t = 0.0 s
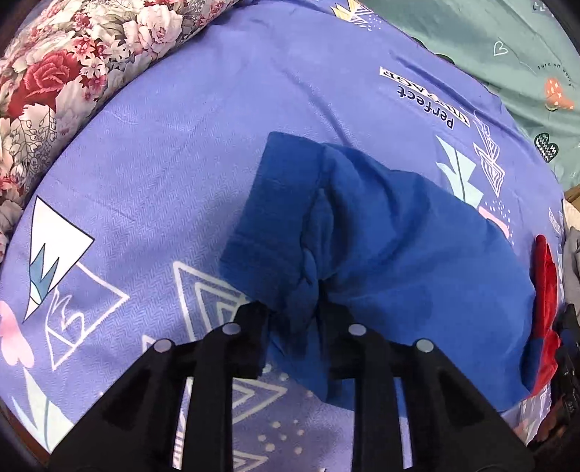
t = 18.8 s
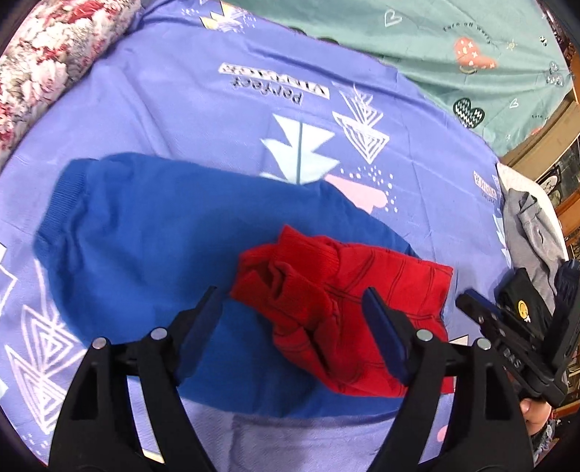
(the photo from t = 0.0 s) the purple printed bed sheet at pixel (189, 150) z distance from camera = 0.156 m
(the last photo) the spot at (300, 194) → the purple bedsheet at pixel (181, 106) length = 0.187 m
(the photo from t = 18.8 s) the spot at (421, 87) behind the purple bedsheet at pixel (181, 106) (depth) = 0.228 m
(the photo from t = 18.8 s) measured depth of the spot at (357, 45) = 0.375 m
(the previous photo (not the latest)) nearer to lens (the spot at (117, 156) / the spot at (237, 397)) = the spot at (237, 397)
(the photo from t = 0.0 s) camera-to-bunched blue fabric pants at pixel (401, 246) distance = 0.121 m
